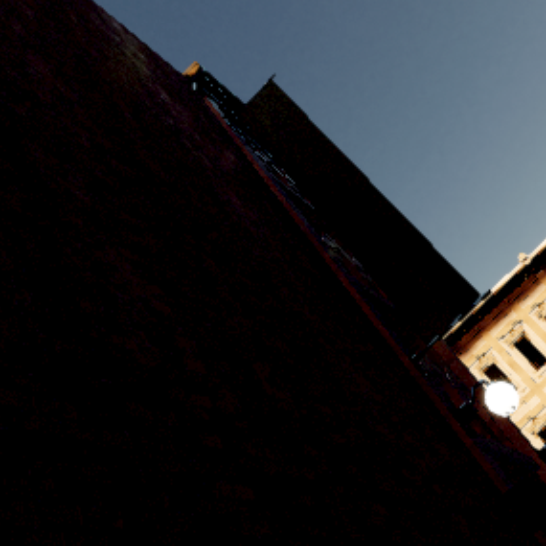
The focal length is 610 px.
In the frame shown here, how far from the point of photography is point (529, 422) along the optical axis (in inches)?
916

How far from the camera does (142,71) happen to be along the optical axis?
7682 millimetres

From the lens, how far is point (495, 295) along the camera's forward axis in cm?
2482

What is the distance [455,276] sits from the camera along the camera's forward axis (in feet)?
21.4

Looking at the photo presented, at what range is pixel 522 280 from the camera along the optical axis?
81.2 feet

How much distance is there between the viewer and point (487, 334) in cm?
2503

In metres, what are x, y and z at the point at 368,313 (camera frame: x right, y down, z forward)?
(1.10, 0.41, 6.90)

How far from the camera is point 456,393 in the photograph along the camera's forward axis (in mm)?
7984

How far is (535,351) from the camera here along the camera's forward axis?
23913 millimetres

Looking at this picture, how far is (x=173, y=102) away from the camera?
25.3ft
